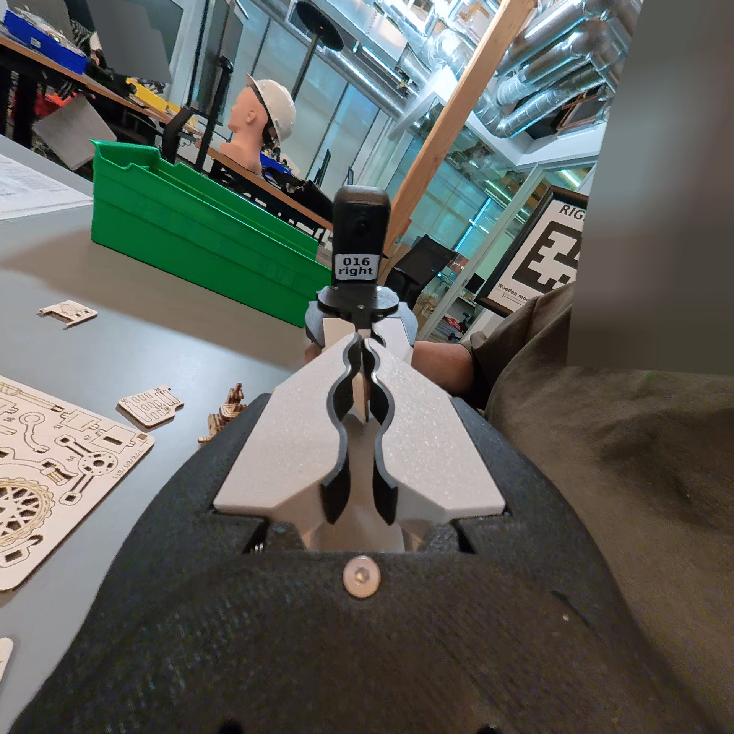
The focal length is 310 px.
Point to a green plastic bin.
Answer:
[198,230]

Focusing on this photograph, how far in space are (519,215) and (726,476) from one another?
4.967 metres

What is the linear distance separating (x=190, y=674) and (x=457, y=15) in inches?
171.86

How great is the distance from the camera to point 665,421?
0.207m

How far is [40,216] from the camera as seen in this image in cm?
33.5

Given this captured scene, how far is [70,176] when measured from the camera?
47.2 cm

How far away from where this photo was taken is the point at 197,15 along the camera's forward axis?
449.9cm

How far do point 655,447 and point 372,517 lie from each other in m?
0.201

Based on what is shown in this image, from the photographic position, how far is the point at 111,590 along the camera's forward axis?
52mm

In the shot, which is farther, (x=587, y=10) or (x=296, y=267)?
(x=587, y=10)

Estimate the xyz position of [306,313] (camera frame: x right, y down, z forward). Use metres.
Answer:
(-0.049, -0.044, 0.251)

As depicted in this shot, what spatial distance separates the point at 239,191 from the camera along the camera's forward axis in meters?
1.571

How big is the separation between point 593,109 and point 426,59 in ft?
6.380

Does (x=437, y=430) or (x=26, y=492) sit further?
(x=26, y=492)

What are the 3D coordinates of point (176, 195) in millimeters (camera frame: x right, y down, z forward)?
(-209, -188, 338)

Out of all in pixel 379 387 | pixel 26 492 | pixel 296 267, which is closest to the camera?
pixel 379 387

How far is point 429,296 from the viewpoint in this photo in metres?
4.580

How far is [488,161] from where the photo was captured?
4475 mm
